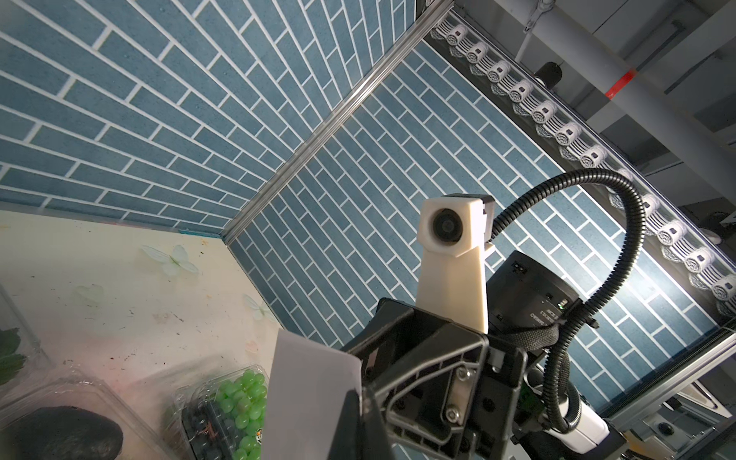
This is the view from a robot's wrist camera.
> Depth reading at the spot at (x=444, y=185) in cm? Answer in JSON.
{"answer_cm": 67.5}
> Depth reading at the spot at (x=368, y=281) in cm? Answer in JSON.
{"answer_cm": 72.0}
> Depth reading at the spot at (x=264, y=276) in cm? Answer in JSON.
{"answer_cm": 79.0}
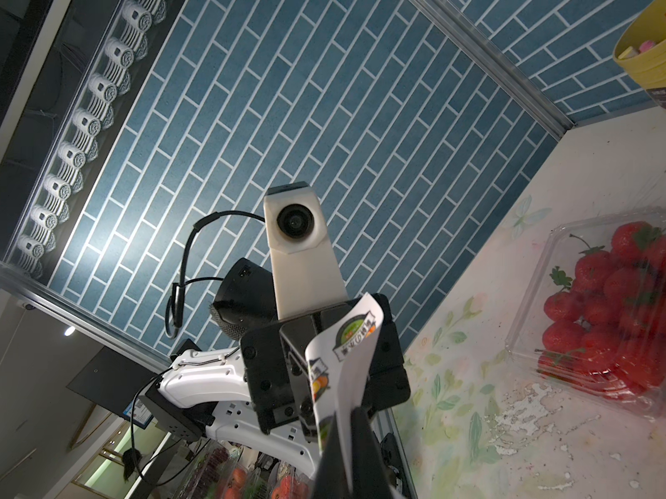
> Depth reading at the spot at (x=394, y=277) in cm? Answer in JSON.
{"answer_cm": 73.2}
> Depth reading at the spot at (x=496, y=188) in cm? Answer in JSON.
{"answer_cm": 69.5}
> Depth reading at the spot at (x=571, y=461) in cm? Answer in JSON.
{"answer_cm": 28.8}
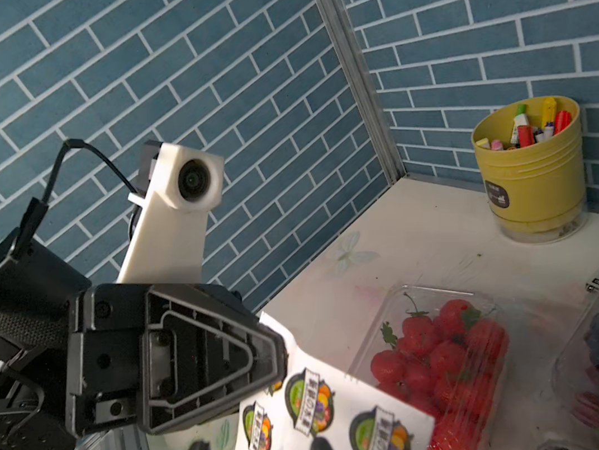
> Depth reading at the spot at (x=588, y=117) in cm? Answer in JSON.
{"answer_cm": 55.0}
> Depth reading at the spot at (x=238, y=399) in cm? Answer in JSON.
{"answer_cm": 15.5}
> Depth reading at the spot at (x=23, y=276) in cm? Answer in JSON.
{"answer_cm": 20.7}
